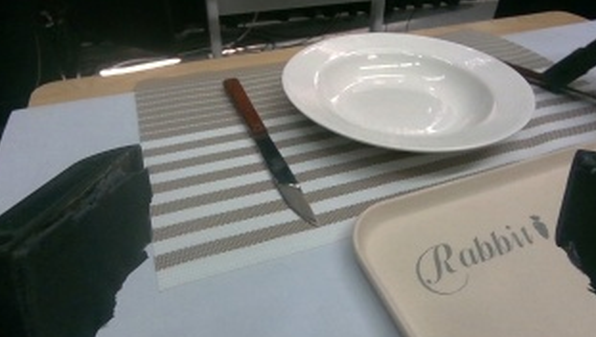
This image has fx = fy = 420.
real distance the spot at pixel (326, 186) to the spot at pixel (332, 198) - 13 millimeters
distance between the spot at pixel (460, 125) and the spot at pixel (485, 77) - 68 millimeters
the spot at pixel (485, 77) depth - 376 millimeters
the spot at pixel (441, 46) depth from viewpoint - 420 millimeters
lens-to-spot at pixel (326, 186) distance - 301 millimeters
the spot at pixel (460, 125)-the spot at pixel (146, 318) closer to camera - the spot at pixel (146, 318)
